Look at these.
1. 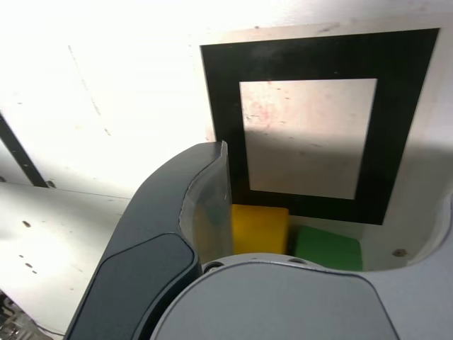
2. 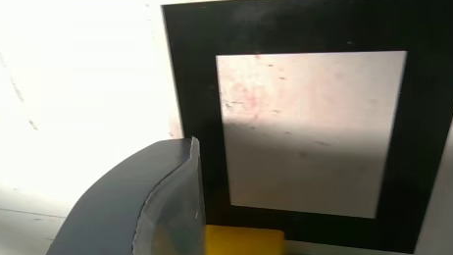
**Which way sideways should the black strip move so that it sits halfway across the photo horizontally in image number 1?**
left

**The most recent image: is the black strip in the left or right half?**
right

